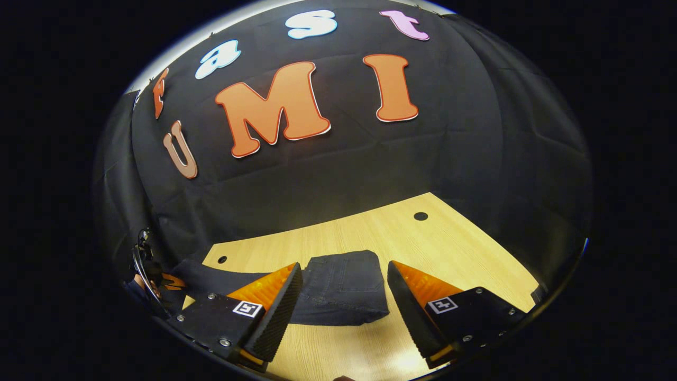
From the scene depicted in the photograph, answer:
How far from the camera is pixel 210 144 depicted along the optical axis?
0.446m

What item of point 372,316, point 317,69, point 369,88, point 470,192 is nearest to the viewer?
point 372,316

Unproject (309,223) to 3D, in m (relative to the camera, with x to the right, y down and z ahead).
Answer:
(-0.127, 0.136, 0.694)

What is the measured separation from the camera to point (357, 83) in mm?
407

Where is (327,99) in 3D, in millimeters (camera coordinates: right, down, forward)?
(-35, -323, 428)

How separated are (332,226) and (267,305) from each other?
592 mm

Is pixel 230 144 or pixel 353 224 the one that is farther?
pixel 353 224

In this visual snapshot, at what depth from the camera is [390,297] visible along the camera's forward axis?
1.068 ft

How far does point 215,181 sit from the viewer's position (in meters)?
0.531

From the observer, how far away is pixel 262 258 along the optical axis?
56.2 cm

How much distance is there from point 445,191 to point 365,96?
60.0 centimetres

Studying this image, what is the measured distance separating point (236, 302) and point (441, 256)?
0.490 m

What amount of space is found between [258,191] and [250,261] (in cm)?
31.8

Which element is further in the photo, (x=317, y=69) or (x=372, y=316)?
(x=317, y=69)

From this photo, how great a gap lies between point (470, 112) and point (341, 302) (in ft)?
2.928

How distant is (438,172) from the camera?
2.106ft

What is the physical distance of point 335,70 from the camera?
1.223 feet

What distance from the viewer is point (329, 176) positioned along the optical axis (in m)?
0.582

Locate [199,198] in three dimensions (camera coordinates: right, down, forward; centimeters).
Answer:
(-62.9, 1.6, 57.0)

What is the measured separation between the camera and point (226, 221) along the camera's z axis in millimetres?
643

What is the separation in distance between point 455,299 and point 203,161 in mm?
746

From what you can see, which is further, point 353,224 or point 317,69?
point 353,224

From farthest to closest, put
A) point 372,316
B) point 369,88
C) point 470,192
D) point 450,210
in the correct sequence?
point 470,192 > point 450,210 > point 369,88 > point 372,316
